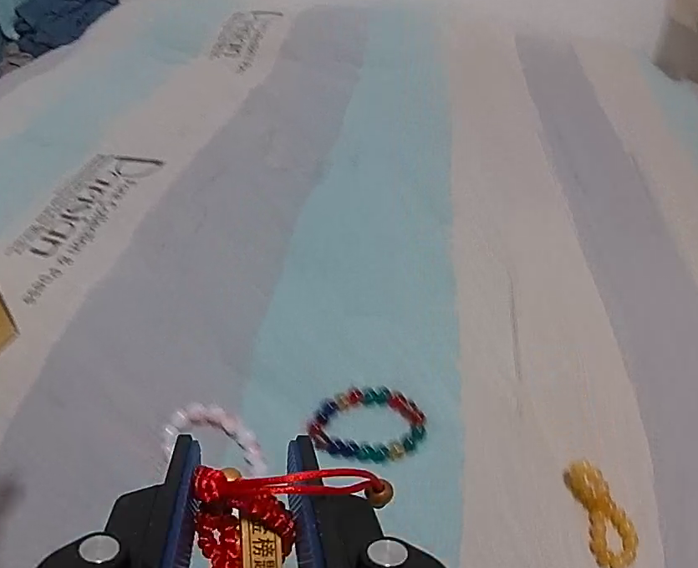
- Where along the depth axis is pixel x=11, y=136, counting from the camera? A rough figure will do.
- Roughly 61 cm.
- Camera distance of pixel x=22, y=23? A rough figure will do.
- Roughly 89 cm.
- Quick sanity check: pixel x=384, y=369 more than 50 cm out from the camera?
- No.
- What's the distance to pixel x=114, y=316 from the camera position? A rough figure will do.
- Roughly 37 cm.
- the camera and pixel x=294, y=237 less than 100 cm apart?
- Yes.
